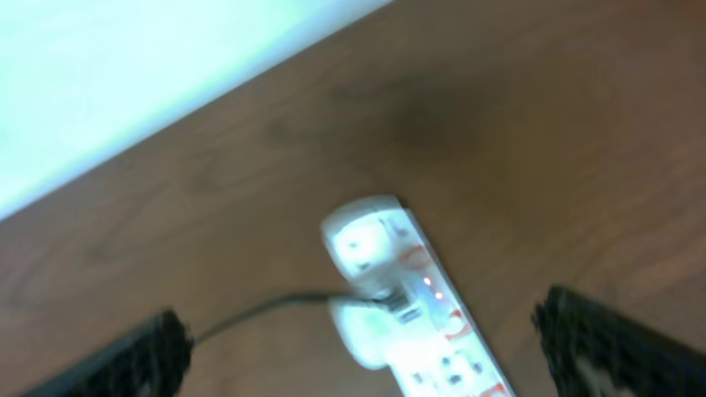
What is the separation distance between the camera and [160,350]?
8.6 centimetres

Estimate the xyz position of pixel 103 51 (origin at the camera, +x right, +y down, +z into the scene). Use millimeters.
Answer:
(-216, -128, 310)

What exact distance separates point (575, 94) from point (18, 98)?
0.49 meters

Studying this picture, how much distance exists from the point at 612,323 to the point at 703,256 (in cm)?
28.0

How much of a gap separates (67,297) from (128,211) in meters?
0.11

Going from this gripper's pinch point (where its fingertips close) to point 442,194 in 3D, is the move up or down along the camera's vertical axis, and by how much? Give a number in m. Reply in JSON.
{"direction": "up", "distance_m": 0.037}

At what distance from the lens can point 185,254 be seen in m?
0.35

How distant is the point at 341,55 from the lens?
0.38 metres

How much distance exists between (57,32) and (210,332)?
0.915 feet

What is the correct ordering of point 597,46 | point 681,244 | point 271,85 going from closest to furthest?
1. point 681,244
2. point 597,46
3. point 271,85

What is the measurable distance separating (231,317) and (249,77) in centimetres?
25.5

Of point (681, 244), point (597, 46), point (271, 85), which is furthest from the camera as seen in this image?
point (271, 85)

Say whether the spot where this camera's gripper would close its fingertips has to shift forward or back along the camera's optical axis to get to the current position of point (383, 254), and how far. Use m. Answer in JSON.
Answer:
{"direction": "forward", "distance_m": 0.187}

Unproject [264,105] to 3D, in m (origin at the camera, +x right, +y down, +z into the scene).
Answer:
(-0.092, -0.099, 0.386)

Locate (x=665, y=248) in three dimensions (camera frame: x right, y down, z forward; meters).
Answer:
(0.238, 0.039, 0.266)

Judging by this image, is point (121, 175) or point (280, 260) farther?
point (121, 175)

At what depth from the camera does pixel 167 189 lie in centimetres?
38.2

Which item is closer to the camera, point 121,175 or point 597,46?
point 597,46

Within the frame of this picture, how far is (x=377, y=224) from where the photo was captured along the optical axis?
292 mm

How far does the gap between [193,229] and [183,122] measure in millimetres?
130

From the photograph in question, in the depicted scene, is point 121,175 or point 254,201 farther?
point 121,175

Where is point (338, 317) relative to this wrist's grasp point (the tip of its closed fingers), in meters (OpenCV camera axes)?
(-0.010, 0.067, 0.208)

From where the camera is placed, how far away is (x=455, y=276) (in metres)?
0.29

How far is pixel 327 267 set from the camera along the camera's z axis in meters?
0.32

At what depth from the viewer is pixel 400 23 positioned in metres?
0.38

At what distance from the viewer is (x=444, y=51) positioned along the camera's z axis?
35.7cm

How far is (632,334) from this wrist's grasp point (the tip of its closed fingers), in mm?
61
